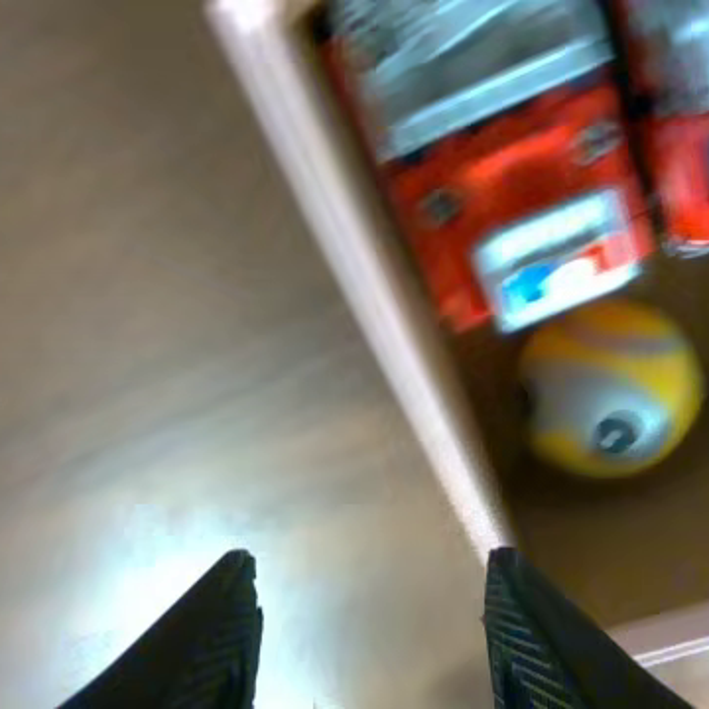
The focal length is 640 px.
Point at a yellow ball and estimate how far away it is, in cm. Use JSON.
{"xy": [609, 367], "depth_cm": 19.2}
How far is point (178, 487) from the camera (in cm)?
27.9
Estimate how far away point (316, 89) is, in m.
0.137
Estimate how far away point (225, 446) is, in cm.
27.0
